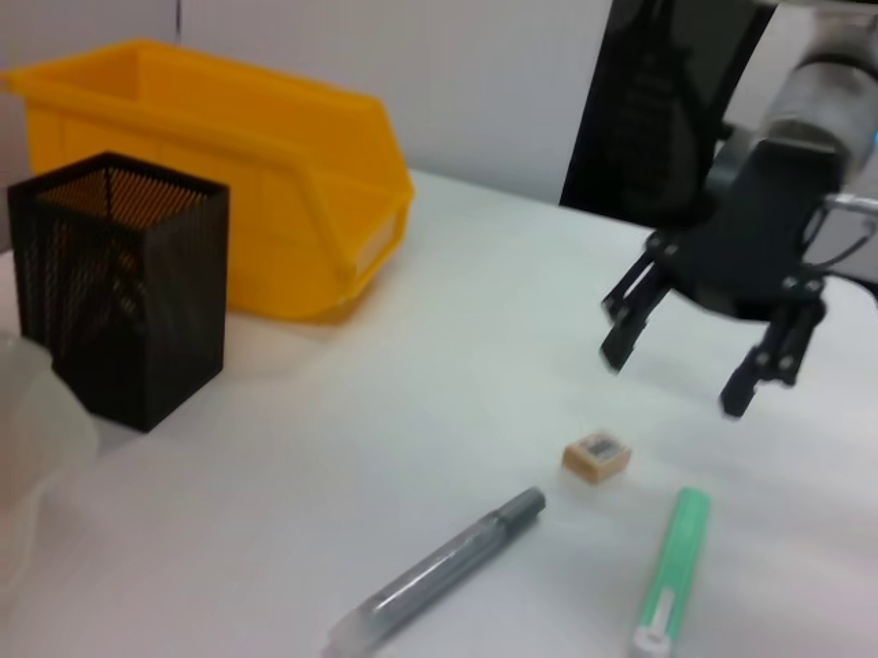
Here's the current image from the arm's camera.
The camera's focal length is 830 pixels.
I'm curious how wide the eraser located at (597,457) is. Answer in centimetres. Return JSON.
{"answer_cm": 2.7}

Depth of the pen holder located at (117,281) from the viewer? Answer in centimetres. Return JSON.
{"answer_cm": 36.9}

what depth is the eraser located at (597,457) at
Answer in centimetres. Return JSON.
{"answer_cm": 43.0}

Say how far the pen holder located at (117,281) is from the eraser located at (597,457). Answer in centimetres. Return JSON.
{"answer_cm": 24.7}

